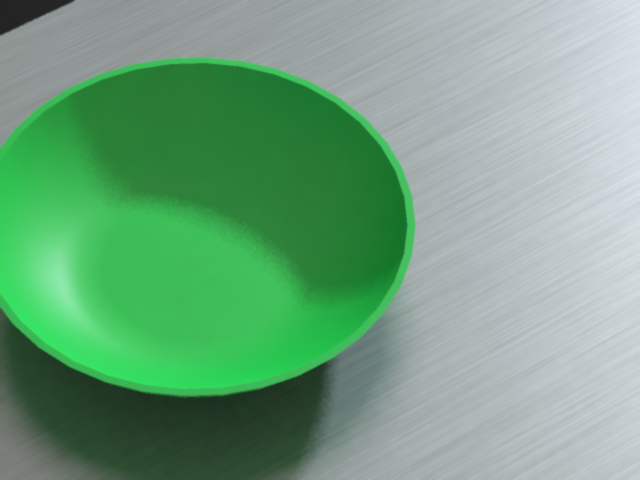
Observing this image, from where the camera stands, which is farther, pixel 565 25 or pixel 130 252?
pixel 565 25

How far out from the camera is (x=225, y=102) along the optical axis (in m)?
1.106

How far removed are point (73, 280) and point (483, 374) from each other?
15.8 cm

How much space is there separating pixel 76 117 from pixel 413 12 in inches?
6.28

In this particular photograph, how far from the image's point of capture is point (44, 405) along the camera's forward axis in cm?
103.7

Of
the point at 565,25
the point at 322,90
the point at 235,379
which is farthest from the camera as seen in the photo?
the point at 565,25

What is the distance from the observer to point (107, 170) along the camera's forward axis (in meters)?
1.097

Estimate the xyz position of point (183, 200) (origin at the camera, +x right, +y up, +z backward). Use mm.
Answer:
(-53, 15, -1096)

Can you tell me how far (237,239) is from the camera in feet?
3.558

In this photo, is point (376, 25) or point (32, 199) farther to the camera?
point (376, 25)

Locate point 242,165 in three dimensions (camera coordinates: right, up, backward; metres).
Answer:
(-0.030, 0.029, -1.104)

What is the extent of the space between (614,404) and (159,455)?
0.168m

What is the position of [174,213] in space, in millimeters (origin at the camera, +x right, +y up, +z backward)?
(-56, 10, -1092)

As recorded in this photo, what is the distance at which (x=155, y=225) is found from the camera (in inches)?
42.83

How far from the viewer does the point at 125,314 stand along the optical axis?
1060 mm

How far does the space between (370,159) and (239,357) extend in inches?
3.75

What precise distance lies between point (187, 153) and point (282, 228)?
0.050 m

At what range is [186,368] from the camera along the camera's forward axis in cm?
104.1

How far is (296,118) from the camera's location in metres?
1.100

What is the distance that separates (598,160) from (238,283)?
0.514ft

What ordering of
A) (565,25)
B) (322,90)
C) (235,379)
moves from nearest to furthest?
1. (235,379)
2. (322,90)
3. (565,25)

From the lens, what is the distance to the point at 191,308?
106.3 centimetres
